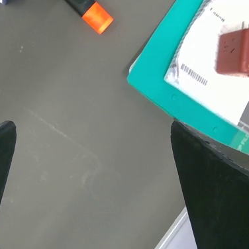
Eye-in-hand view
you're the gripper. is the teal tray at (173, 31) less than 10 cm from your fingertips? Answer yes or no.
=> no
